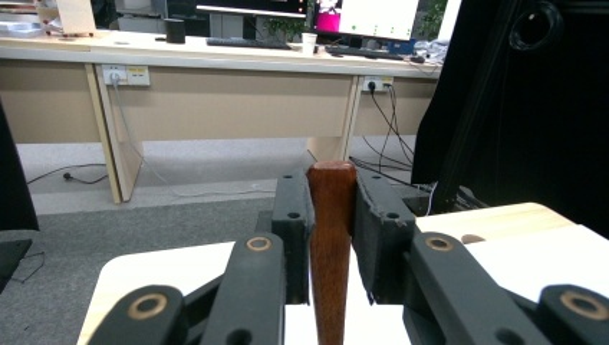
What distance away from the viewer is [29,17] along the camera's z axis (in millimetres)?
1272

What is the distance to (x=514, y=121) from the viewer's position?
1323mm

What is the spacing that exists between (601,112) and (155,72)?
5.528 feet

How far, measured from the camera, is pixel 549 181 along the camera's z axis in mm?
1231

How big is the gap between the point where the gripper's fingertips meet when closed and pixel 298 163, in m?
2.095

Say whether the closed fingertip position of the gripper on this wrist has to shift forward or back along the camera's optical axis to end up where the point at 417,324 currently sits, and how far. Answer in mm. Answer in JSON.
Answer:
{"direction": "back", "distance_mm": 47}

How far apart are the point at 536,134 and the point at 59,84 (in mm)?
1943

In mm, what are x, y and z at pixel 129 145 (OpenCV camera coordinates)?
(-946, -148, 1687)

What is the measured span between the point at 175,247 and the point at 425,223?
44.38 inches

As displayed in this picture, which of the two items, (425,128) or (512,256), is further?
(425,128)

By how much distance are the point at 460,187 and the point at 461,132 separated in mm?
346

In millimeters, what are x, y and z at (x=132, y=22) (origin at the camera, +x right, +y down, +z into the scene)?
(-2526, -2230, 4565)

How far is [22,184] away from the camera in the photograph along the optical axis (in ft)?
3.314

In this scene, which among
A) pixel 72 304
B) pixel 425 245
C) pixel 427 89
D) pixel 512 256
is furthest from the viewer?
pixel 427 89

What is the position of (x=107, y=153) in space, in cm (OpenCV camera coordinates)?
(-91.1, -9.3, 143.3)

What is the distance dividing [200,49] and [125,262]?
122.6 cm

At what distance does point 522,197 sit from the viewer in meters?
1.348

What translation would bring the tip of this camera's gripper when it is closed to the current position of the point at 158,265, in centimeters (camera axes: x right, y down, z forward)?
(-19.9, 11.3, 29.1)

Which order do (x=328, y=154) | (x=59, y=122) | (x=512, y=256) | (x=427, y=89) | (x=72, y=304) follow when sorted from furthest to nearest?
1. (x=328, y=154)
2. (x=427, y=89)
3. (x=59, y=122)
4. (x=72, y=304)
5. (x=512, y=256)

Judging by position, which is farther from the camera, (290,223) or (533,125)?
(533,125)

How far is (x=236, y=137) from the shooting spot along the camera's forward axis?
63.14 inches

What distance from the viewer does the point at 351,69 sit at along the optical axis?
5.155 ft

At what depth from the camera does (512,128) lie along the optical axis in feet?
4.397

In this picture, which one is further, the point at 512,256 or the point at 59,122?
the point at 59,122

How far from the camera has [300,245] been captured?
0.072 meters

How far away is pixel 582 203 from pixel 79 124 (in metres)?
2.043

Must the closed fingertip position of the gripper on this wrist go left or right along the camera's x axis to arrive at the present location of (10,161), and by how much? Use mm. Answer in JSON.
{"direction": "left", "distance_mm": 925}
